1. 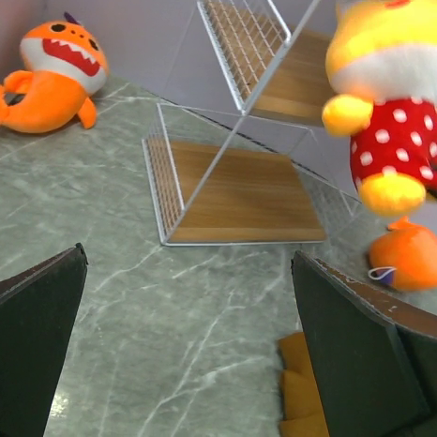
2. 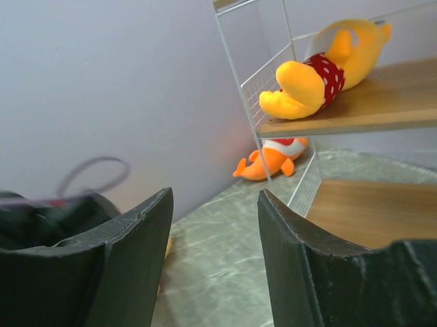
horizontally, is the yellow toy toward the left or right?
Right.
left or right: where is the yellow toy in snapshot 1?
Right.
